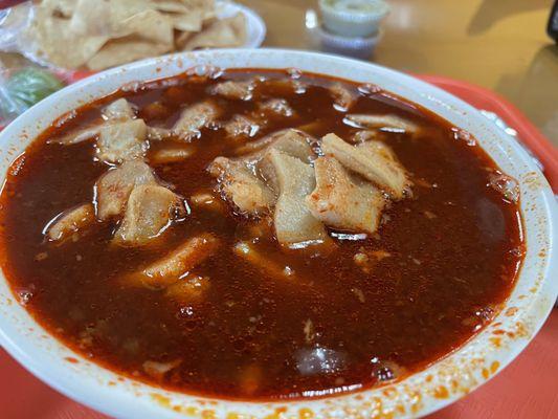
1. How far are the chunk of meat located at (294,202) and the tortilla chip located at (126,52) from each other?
approximately 0.235 m
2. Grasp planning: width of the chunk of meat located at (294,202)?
approximately 0.019 m
